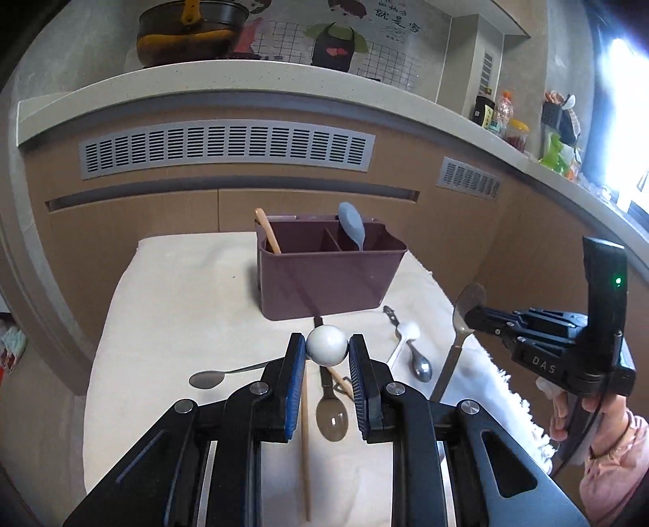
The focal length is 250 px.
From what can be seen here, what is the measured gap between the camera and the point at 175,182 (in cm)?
37.9

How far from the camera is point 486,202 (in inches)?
24.61

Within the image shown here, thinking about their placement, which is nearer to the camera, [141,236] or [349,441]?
[349,441]

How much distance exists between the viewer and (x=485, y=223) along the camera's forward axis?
2.234 feet

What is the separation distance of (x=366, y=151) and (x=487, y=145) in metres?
0.34

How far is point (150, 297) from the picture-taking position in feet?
0.97

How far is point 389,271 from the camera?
32.5 centimetres

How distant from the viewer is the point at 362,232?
0.34 metres

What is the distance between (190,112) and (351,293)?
0.39 m

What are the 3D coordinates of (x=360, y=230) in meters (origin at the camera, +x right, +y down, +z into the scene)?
(0.048, -0.060, 0.338)

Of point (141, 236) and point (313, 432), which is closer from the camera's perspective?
point (313, 432)

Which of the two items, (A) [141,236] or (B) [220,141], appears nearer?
(B) [220,141]

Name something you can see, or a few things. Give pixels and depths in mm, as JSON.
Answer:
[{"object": "speckled counter", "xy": [284, 87], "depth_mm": 315}, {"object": "chopsticks", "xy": [305, 446], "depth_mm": 194}, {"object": "white ball", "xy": [327, 345], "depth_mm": 112}]

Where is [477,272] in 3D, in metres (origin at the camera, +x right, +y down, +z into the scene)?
(0.580, -0.008, 0.827)

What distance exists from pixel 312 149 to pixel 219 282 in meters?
0.28

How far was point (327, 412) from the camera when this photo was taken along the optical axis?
22.7cm

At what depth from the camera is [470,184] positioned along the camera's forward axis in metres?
0.57

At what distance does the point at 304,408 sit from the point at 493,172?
0.75 m
